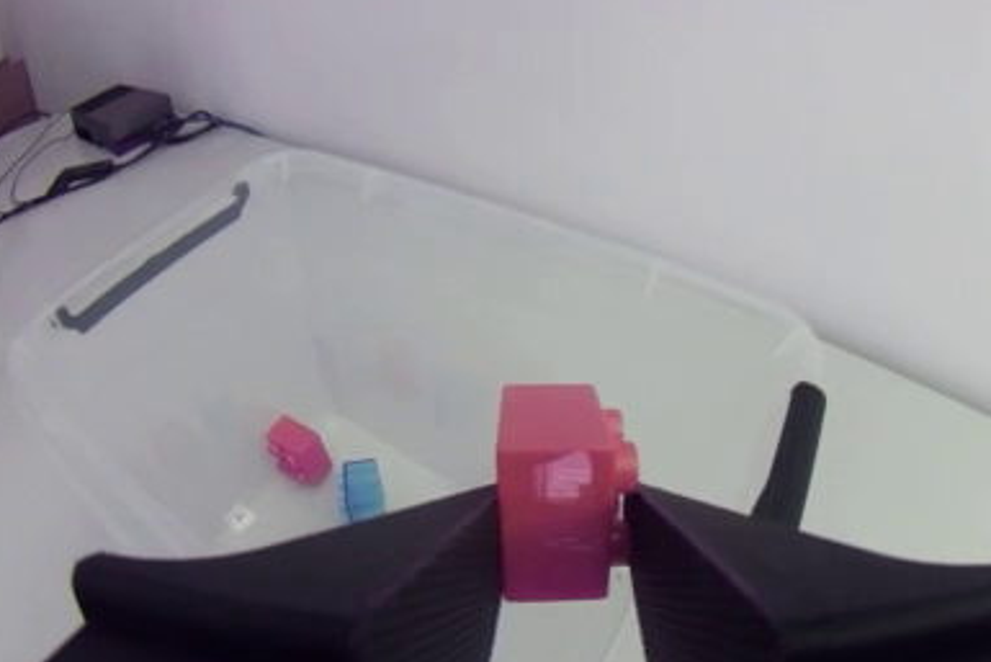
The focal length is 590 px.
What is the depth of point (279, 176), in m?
0.26
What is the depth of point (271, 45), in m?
0.59
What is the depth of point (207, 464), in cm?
27.9
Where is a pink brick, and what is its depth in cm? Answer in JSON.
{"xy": [299, 446], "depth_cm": 30.9}
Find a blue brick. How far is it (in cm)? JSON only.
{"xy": [361, 488], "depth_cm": 29.6}
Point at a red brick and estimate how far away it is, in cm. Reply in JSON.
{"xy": [559, 498], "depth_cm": 9.8}
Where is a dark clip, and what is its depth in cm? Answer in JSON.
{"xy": [791, 454], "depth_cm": 15.5}
